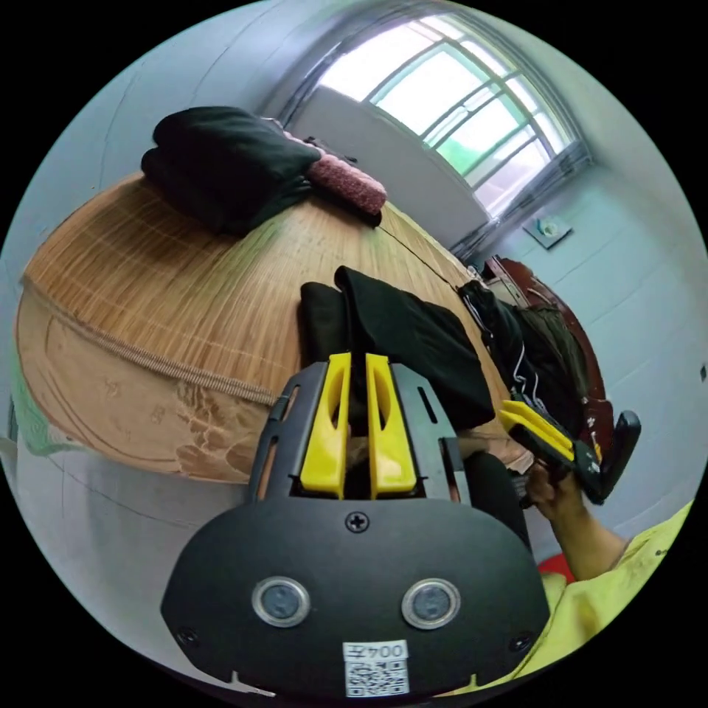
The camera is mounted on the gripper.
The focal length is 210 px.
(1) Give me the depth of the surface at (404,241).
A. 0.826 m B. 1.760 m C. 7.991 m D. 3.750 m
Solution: A
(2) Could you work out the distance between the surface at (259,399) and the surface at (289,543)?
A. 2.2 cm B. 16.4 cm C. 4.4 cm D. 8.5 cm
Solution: B
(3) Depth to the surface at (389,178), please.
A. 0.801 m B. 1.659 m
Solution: B
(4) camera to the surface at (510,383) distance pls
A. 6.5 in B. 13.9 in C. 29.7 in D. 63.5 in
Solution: C
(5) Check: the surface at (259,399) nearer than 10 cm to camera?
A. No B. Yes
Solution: A
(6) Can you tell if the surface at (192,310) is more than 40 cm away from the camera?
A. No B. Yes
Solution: A
